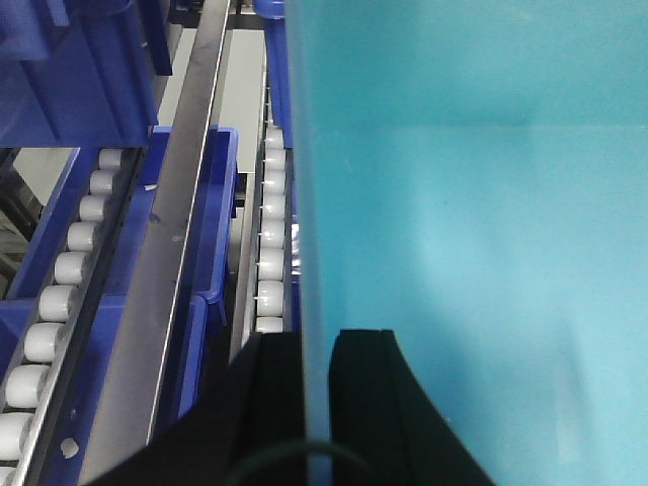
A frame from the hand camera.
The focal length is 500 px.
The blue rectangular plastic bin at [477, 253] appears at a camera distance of 21.3 centimetres.
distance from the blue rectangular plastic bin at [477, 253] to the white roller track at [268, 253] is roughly 31.2 centimetres
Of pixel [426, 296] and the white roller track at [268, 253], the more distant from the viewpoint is the white roller track at [268, 253].
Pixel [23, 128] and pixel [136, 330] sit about 30.1 centimetres from each other.
